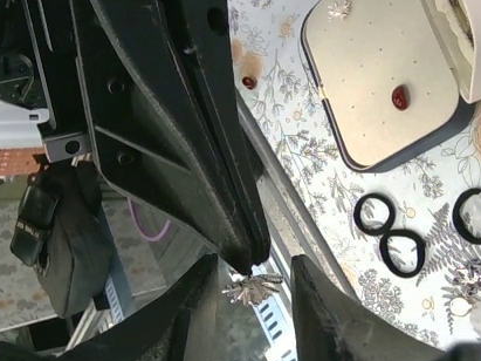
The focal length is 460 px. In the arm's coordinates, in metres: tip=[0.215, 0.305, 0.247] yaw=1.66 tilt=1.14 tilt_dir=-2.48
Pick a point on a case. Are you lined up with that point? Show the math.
Case: at (428, 27)
Spot straight below the gripper: (254, 259)
Gap right in the picture ≈ -0.053 m (measured in the arm's xy plane; from this camera angle, the point appears right of the landing spot)
Gap up in the picture ≈ 0.139 m
Picture right, in the arm's axes = (cos(yaw), sin(yaw)) = (cos(1.66), sin(1.66)) = (-0.089, 0.996)
Picture up, in the arm's axes = (-sin(yaw), cos(yaw)) = (-0.996, -0.089)
Move = gap right · picture right + gap up · picture up = -0.053 · (-0.089, 0.996) + 0.139 · (-0.996, -0.089) = (-0.134, -0.065) m
New position = tip + move = (0.215, 0.305) + (-0.134, -0.065) = (0.081, 0.240) m
Distance to move = √((-0.134)² + (-0.065)²) = 0.149 m
Lined up (within 0.02 m)? 0.149 ≥ 0.02, so no
